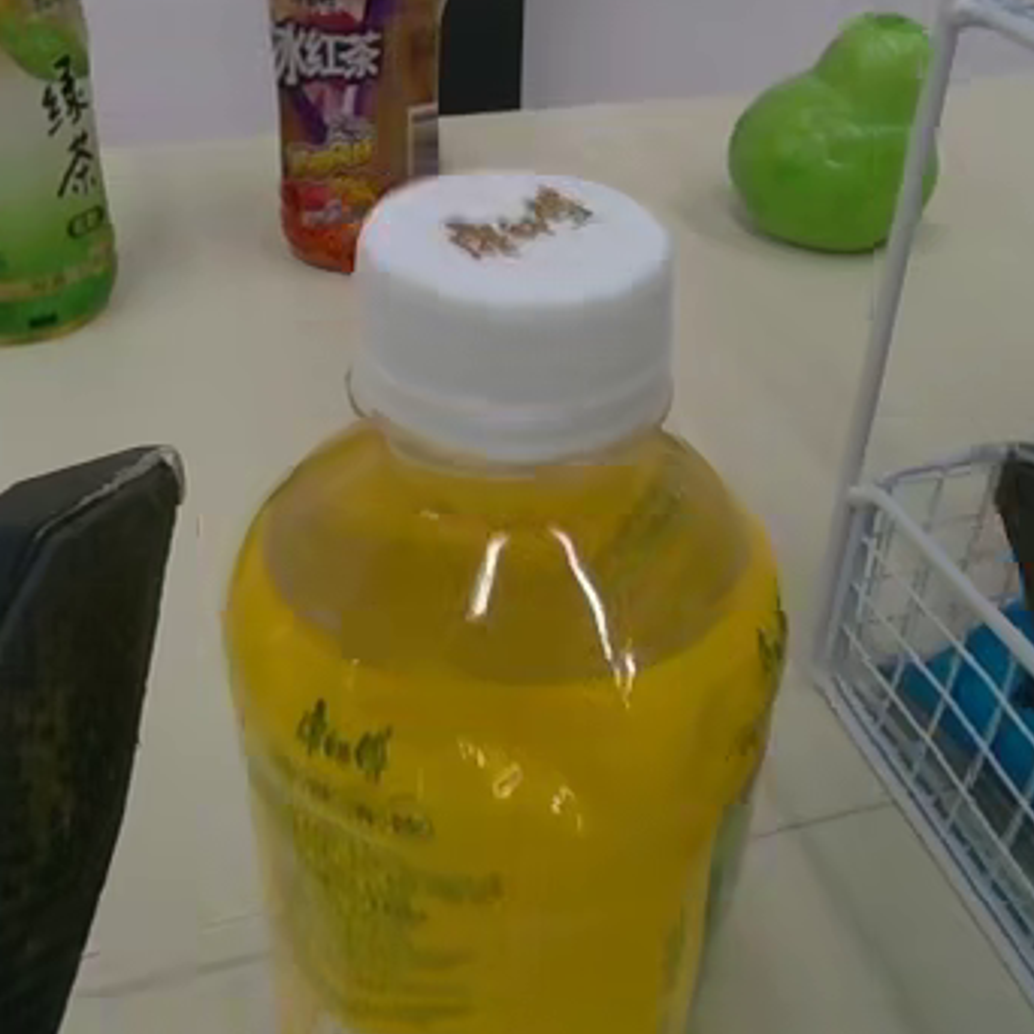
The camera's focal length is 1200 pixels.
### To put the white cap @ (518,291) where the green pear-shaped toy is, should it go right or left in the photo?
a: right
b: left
a: right

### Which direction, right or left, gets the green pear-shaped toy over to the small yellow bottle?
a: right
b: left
b: left

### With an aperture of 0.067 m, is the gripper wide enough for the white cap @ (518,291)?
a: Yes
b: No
a: Yes

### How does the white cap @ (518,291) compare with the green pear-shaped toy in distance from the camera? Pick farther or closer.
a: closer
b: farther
a: closer

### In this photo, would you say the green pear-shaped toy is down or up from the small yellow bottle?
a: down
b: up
b: up

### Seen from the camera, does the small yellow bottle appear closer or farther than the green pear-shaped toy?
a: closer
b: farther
a: closer

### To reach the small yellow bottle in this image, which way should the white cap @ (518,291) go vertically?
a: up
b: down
b: down

